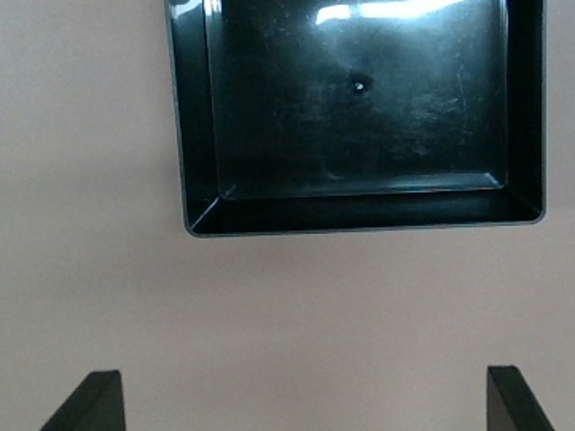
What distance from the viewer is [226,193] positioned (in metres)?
0.660

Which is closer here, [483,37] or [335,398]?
[483,37]

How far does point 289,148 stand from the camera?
641 mm

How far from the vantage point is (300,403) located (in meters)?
0.714

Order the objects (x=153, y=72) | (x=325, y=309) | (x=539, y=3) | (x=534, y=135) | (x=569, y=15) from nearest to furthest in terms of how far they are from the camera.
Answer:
(x=539, y=3) < (x=534, y=135) < (x=569, y=15) < (x=153, y=72) < (x=325, y=309)

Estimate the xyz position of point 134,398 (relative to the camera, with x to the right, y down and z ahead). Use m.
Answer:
(-0.170, 0.204, 0.735)

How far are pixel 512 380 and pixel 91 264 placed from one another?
62.1 centimetres

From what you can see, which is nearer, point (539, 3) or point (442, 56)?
point (539, 3)

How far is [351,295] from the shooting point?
2.215ft

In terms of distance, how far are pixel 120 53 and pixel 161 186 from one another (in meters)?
0.145

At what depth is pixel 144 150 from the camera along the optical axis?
66.0 cm

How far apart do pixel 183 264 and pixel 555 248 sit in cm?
39.7

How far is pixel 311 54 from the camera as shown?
0.613 metres

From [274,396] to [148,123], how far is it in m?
0.332

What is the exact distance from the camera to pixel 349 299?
677 millimetres

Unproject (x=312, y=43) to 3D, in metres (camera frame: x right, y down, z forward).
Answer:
(0.026, -0.174, 0.610)

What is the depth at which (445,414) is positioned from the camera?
2.289 feet

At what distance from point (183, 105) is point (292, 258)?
0.210 m

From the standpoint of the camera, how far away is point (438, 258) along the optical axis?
2.144 feet

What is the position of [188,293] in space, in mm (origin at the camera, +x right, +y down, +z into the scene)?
(-106, 83, 696)

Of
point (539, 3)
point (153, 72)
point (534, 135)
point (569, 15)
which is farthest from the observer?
point (153, 72)

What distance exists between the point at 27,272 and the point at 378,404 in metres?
0.412

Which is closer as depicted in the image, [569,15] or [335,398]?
[569,15]
